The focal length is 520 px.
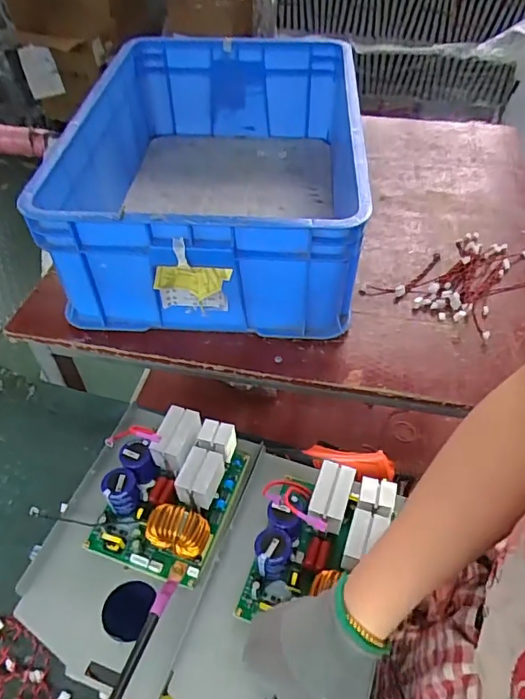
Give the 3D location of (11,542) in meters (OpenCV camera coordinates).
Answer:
(-0.303, 0.233, 0.631)

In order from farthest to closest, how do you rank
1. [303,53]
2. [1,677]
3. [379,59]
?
[379,59] → [303,53] → [1,677]

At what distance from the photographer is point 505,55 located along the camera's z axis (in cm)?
190.7

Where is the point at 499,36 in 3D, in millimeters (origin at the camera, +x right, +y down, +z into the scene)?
(875, -1156, 1932)

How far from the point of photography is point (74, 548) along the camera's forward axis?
52.4 cm

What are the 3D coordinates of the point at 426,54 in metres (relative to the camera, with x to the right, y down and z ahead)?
(0.635, -1.145, 2.028)

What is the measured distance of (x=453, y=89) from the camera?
204.0 centimetres

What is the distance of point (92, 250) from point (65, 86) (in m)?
1.941

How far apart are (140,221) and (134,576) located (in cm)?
38.0

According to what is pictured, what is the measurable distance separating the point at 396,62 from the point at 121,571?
2098 mm

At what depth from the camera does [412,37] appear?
2236 millimetres

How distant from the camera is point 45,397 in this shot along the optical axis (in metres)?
0.751

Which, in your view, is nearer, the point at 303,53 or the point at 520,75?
the point at 303,53

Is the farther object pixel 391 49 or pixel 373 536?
pixel 391 49

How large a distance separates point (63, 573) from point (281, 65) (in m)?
0.931

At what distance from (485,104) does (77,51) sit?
5.382 feet

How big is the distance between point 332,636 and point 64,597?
27.0cm

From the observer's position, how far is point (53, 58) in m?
2.073

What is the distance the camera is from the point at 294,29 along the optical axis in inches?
81.31

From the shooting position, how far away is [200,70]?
3.260ft

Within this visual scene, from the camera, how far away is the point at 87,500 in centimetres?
57.0

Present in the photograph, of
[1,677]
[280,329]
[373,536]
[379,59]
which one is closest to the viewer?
[373,536]

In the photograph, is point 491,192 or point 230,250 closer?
point 230,250
